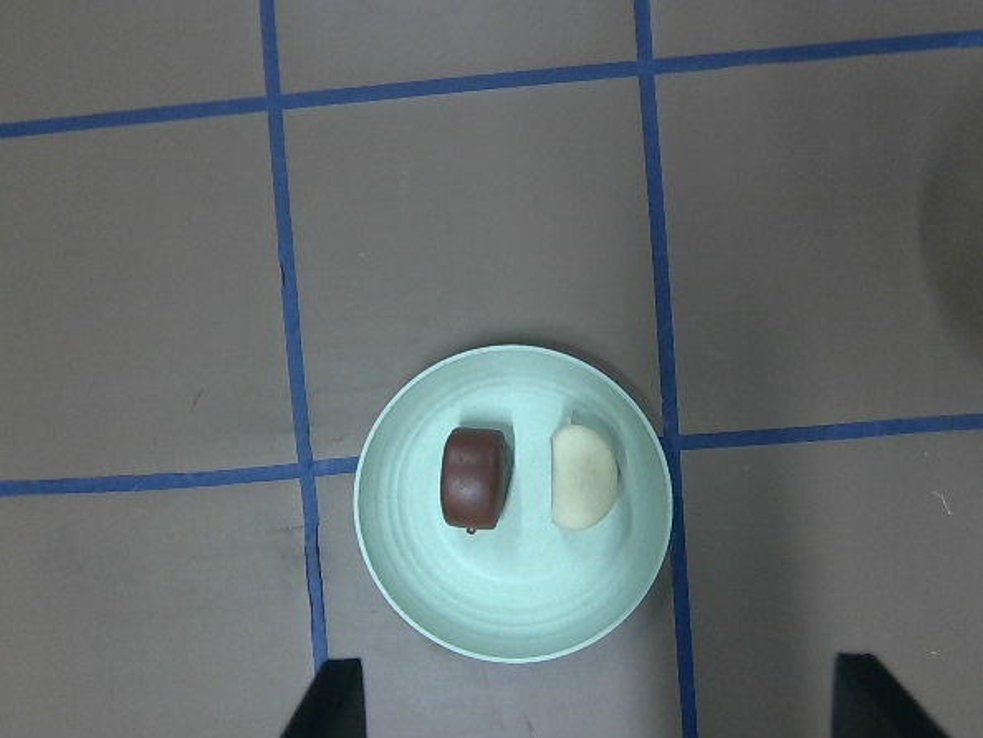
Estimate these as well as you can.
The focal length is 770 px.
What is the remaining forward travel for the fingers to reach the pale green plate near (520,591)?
338mm.

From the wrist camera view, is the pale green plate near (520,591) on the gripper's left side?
yes

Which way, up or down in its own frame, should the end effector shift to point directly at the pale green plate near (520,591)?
Down.

